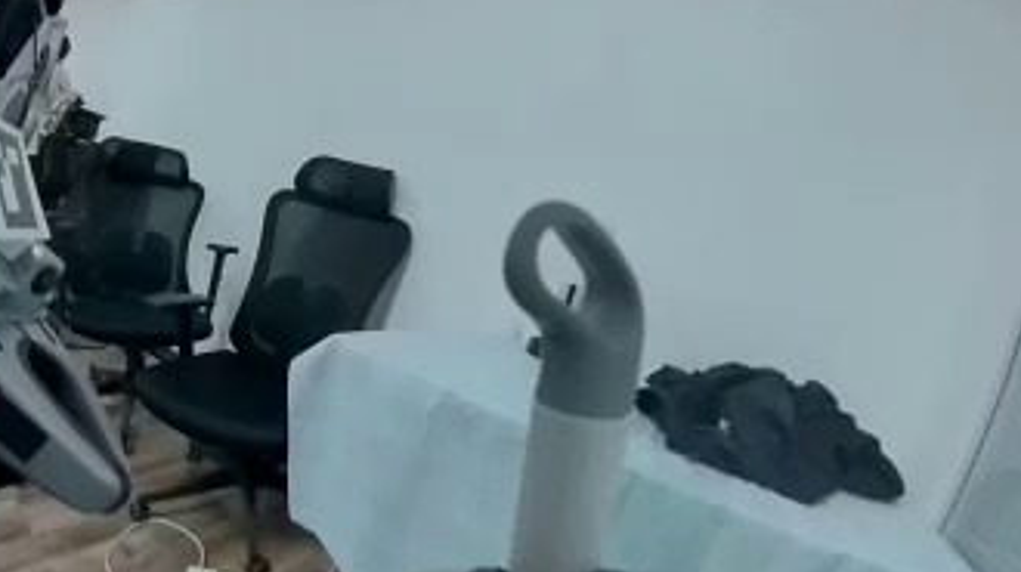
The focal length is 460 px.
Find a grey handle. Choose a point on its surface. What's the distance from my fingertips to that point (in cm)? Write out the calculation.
Where the fingertips would meet: at (526, 555), depth ≈ 10.7 cm
Grey handle: at (595, 338), depth ≈ 9.5 cm
Forward = object depth − fingertip depth = 9.5 − 10.7 = -1.2 cm
Right of the fingertips ≈ 1.5 cm
Down from the fingertips ≈ -5.2 cm
Total distance = √(forward² + right² + down²) = √((-1.2)² + 1.5² + (-5.2)²) = 5.5 cm
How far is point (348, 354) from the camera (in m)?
0.812
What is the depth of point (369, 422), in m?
0.789
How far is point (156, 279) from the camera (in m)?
1.590
